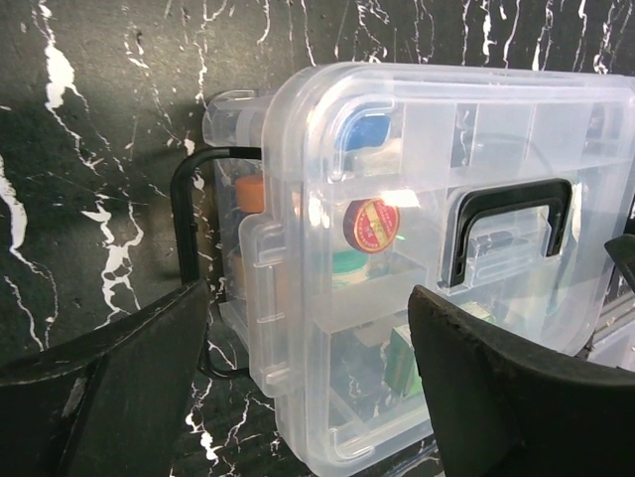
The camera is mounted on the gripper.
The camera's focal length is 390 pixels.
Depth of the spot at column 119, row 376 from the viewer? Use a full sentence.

From the look of it, the spot at column 119, row 376 is 8.1 centimeters from the camera.

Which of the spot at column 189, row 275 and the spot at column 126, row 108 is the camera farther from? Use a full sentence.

Between the spot at column 189, row 275 and the spot at column 126, row 108, the greater distance from the camera belongs to the spot at column 189, row 275.

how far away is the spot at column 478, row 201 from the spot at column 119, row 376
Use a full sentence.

The segment joining the spot at column 119, row 376 and the spot at column 478, row 201 has a length of 13.8 centimeters.

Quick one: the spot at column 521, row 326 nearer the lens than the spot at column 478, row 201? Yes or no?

no

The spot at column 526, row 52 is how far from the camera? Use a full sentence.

The distance between the lens and the spot at column 526, row 52 is 33.4 centimeters.

